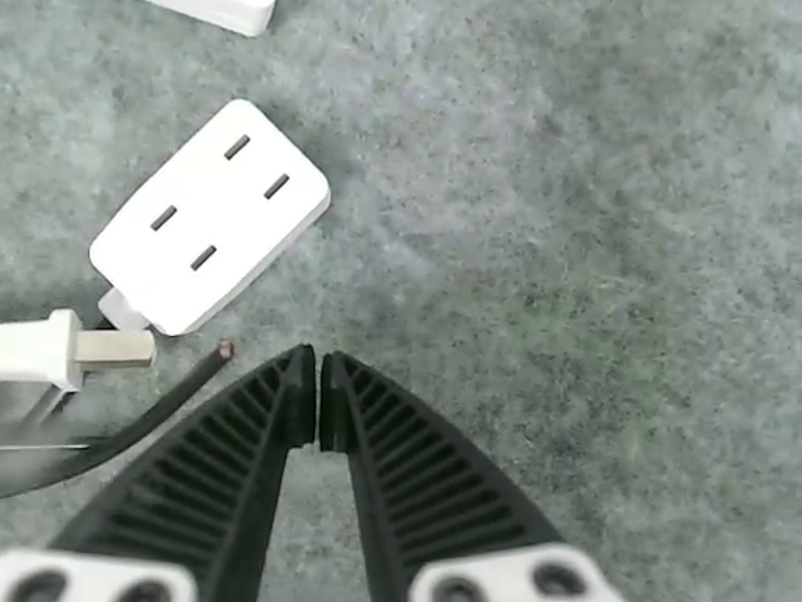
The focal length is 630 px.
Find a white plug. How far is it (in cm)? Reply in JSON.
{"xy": [240, 192], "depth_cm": 14.0}
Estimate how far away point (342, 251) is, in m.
0.16
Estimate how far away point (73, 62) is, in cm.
15.7
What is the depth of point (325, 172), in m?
0.16
